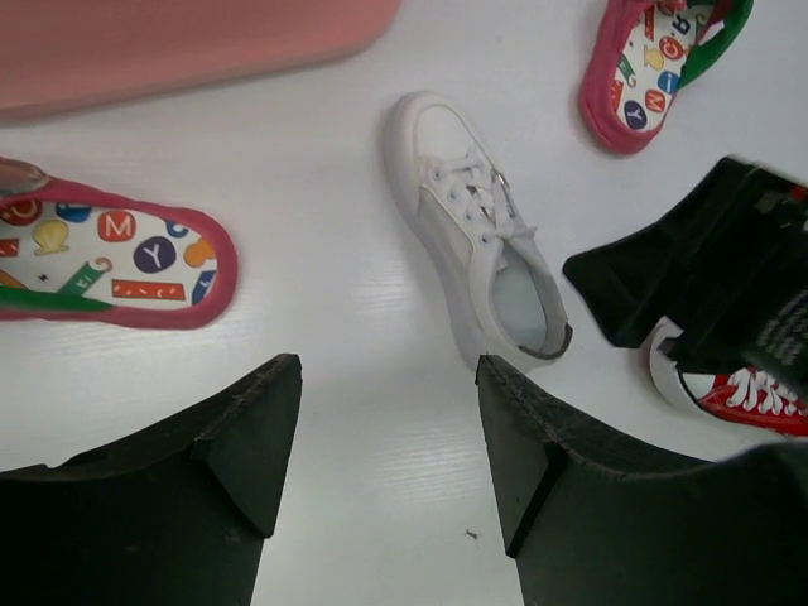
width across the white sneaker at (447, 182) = 76 mm
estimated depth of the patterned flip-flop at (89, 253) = 314 mm
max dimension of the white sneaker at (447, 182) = 228 mm
